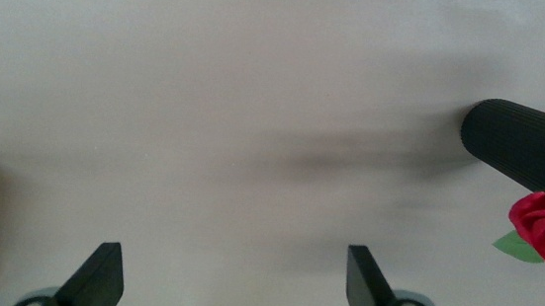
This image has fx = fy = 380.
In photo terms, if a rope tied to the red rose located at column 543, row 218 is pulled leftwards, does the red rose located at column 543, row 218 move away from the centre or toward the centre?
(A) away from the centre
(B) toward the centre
B
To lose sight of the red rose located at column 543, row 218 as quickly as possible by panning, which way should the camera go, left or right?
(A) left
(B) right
A
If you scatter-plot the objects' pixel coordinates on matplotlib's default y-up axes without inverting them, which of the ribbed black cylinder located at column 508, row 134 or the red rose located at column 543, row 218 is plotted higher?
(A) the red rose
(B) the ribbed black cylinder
A
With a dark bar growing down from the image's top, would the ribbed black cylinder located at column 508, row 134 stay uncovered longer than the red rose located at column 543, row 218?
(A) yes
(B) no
B
